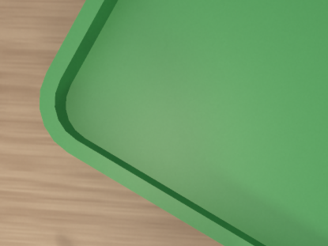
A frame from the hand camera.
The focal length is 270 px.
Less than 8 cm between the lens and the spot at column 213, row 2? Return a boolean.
False
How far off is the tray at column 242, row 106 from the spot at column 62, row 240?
Roughly 12.3 cm in a straight line.
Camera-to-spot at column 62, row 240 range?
Close to 14.4 cm.
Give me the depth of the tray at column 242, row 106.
Its depth is about 14.8 cm.
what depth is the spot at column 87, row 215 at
I'd estimate 14.5 cm.
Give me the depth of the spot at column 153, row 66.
Depth: 14.5 cm.
